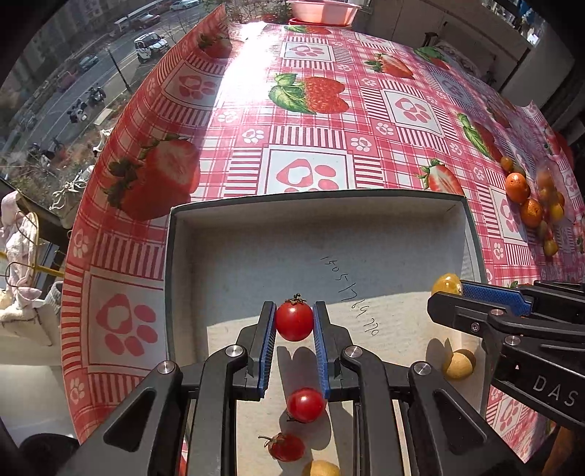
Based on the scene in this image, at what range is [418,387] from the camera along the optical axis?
55mm

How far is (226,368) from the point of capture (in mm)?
66

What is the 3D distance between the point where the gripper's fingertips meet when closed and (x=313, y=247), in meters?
0.041

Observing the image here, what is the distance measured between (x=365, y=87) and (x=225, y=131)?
0.564ft

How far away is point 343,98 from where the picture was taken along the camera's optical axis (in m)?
0.198

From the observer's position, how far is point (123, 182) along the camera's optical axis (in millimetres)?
126

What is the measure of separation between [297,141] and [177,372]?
18.3 centimetres

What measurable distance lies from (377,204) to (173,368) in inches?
5.53

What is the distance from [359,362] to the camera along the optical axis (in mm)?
71

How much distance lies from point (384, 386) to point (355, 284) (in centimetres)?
8.7

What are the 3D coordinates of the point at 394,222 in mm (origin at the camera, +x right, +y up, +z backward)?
(72, 20, -153)

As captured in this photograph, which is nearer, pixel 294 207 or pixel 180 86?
pixel 294 207

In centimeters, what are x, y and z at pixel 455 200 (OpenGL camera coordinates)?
(11.9, 3.6, -13.4)

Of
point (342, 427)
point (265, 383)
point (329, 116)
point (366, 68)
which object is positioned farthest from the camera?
point (366, 68)

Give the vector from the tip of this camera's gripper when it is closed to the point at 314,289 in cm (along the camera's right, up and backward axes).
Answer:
(1.2, 1.0, -0.9)

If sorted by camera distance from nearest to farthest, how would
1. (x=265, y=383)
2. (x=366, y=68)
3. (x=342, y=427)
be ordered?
(x=265, y=383) → (x=342, y=427) → (x=366, y=68)

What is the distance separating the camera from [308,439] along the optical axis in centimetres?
11.3

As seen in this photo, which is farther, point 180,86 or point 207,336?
point 180,86

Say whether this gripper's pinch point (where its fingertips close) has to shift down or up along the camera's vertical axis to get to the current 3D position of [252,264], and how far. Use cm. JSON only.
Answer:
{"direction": "up", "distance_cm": 2.5}

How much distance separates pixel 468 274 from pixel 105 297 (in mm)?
260

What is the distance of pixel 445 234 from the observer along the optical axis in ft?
0.496

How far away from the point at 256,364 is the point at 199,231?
0.324ft

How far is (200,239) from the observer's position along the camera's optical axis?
14.3 cm

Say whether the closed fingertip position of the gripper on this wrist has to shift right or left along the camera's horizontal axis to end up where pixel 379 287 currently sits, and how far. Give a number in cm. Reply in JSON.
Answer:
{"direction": "right", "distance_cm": 5.7}

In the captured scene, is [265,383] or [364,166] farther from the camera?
[364,166]

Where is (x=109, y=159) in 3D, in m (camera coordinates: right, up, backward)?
(-0.129, 0.063, -0.108)

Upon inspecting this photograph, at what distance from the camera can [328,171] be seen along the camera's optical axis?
0.557ft
